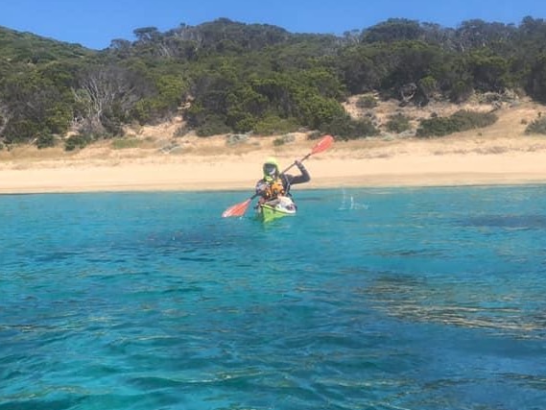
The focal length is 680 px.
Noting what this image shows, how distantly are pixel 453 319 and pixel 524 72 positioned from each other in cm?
3566

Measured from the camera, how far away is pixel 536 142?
29060 millimetres

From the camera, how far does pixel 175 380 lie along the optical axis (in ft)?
17.9

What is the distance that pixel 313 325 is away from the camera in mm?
6857

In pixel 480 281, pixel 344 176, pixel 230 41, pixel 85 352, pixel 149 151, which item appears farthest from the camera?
pixel 230 41

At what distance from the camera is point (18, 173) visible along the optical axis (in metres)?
30.8

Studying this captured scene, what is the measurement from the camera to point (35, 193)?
85.0 ft

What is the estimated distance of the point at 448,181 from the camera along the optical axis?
2412 cm

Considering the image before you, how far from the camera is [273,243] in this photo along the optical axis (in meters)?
12.9

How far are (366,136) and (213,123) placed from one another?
28.7ft

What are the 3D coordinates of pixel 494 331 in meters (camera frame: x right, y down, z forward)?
(2.07, 1.19, 6.41)

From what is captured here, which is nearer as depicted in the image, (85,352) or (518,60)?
(85,352)

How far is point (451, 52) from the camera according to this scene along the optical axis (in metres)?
44.7

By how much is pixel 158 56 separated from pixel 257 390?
60.9 meters

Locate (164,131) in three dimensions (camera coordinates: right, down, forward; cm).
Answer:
(-609, -414, 3836)

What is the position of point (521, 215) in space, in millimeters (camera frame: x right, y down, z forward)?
(5641, 241, 15599)

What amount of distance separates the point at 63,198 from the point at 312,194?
8777 mm

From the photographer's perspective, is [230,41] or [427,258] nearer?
[427,258]

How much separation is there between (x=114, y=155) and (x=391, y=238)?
75.3 feet

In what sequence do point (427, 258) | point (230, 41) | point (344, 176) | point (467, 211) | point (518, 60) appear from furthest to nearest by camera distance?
1. point (230, 41)
2. point (518, 60)
3. point (344, 176)
4. point (467, 211)
5. point (427, 258)

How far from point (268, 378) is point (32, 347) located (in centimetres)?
247

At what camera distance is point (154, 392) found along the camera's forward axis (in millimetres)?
5234

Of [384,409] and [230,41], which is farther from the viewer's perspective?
[230,41]
